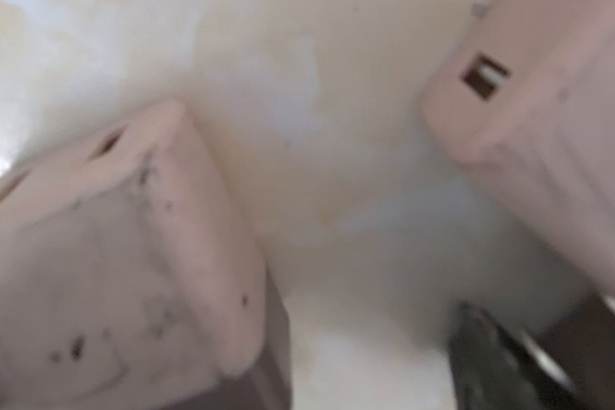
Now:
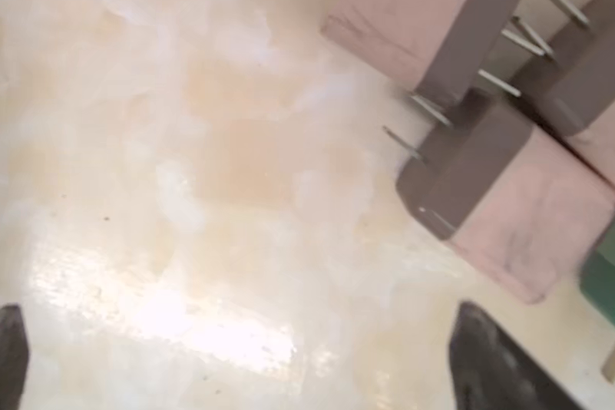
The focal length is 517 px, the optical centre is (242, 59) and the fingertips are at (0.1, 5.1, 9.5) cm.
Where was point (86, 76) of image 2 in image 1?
out of view
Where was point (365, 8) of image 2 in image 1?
[590, 143]
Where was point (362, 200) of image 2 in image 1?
[430, 391]
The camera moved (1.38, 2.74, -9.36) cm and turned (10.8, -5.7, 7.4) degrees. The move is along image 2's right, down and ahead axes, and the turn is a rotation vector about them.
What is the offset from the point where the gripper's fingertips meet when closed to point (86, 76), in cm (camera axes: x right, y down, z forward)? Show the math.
Same point in image 1: out of view, so can't triangulate
Estimated depth ≈ 18.8 cm
Right of the camera = (x − centre x) × depth ÷ focal length = (86 − 242) × 18.8 ÷ 517 = -5.7 cm
Down from the camera = (y − centre y) × depth ÷ focal length = (76 − 59) × 18.8 ÷ 517 = 0.6 cm
Offset = (right, down, depth) − fingertips = (-5.7, 0.6, 18.8) − (0.1, 5.1, 9.5) = (-5.8, -4.5, 9.3) cm
Between the fingers? no
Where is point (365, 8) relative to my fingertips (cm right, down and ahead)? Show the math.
Same point in image 1: (590, 143)
Lens distortion: small
With the camera's turn undone = (590, 143) rotated by (-10.8, 5.7, -7.4) degrees = (704, 202)
Disparity in x = 704 − 365 = 339 px
Pixels from centre = 704 − 242 = 462 px
Depth = (focal length × move right − pixels from centre × move ahead) ÷ disparity = (517 × 1.38 − 462 × (-9.36)) ÷ 339 = (713.46 − (-4324.32)) ÷ 339 = 5037.78 ÷ 339 = 14.9 cm
Right of the camera = (x − centre x) × depth ÷ focal length = (365 − 242) × 14.9 ÷ 517 = 3.5 cm
Down from the camera = (y − centre y) × depth ÷ focal length = (8 − 59) × 14.9 ÷ 517 = -1.5 cm
Offset = (right, down, depth) − fingertips = (3.5, -1.5, 14.9) − (0.1, 5.1, 9.5) = (3.4, -6.6, 5.4) cm
Between the fingers? no
